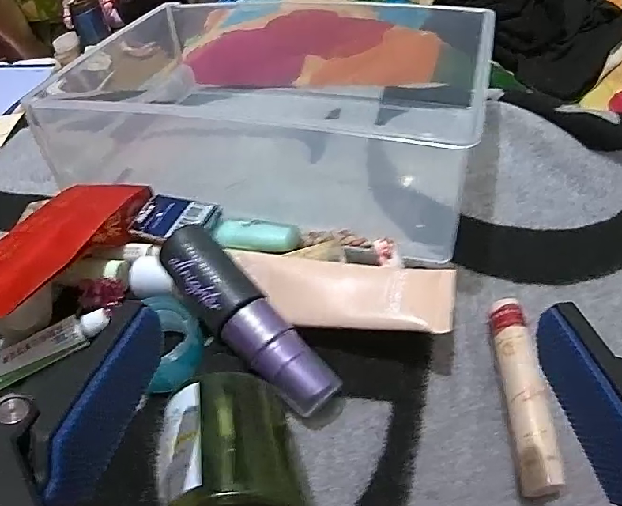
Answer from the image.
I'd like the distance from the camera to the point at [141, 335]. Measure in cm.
10.3 cm
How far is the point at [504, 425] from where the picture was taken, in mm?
167 mm
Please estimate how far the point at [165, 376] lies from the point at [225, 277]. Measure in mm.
49 mm
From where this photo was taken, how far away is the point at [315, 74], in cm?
34.4 cm
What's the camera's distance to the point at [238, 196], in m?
0.240 m
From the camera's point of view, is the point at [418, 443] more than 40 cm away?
no
